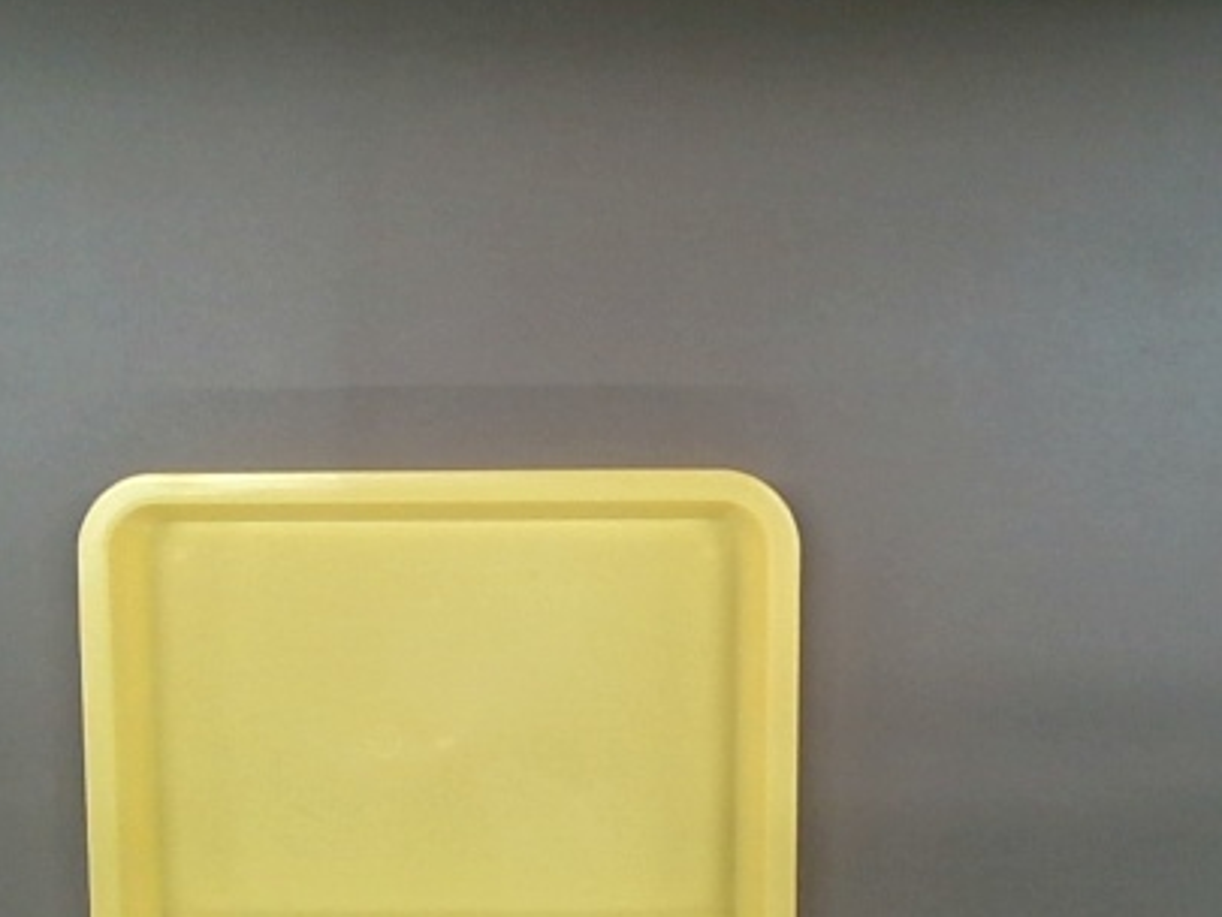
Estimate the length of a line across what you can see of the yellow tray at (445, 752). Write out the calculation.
Real size ≈ 33.5 cm
Edge pixels: (85, 751), (801, 751)
Apparent size = 801 - 85 = 716 px
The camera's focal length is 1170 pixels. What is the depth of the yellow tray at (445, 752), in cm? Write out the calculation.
Depth = focal length × real size / apparent size = 1170 × 33.5 / 716 = 54.7 cm
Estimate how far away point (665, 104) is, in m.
0.55
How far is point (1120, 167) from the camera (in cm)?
55.4
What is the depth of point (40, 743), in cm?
57.5
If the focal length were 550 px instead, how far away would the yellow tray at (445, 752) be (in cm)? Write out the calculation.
Depth = focal length × real size / apparent size = 550 × 33.5 / 716 = 25.7 cm
